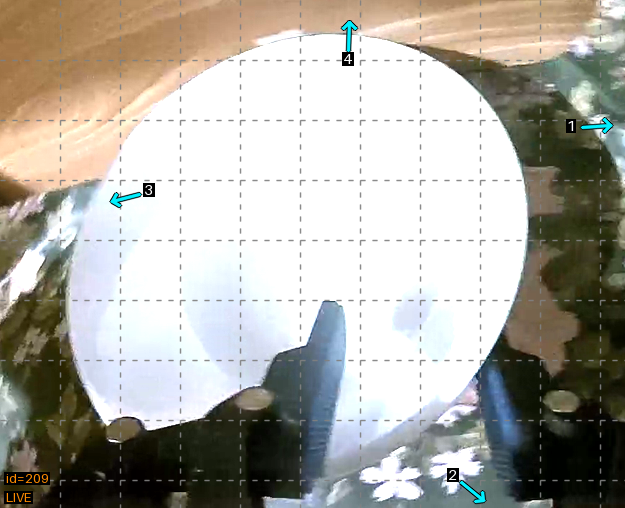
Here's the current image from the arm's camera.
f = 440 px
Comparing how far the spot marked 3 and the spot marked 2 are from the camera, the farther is the spot marked 3.
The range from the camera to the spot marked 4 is seventeen centimetres.
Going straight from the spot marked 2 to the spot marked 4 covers nineteen centimetres.
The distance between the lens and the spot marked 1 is fourteen centimetres.
